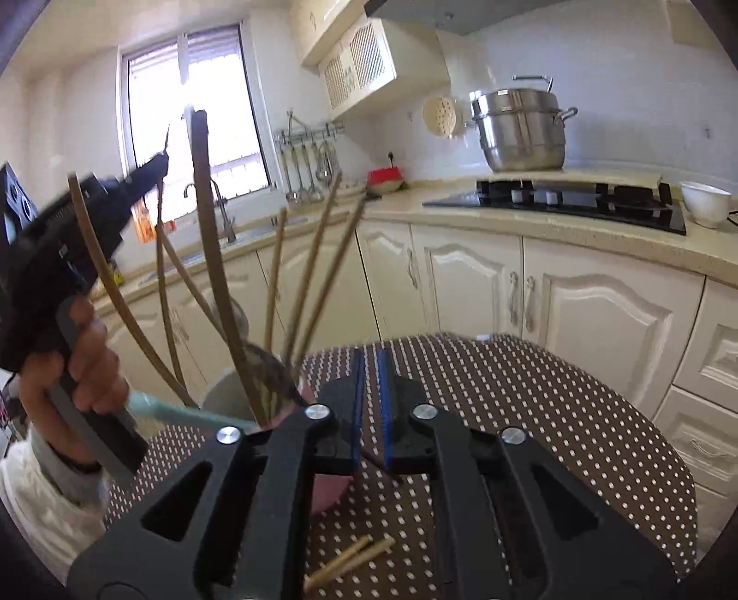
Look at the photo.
Q1. At what distance from the camera does the black cooktop at 562,203 appear?
A1. 20.5 inches

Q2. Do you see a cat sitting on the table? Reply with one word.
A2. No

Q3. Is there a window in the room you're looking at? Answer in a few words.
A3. Yes, there is.

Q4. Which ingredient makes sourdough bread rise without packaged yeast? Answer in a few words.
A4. A sourdough starter

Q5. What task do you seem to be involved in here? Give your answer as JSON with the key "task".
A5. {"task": "handling sticks and utensils at a table"}

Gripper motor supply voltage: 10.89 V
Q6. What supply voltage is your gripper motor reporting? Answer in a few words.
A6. 10.89 V

Q7. Of the two, the brown white-dotted cloth at 530,406 and the pale cup-like holder at 226,393, which one is farther back?
A7. the brown white-dotted cloth

Q8. How far are the black cooktop at 562,203 and the spot at pixel 468,265 from each other?
A8. 11.6 inches

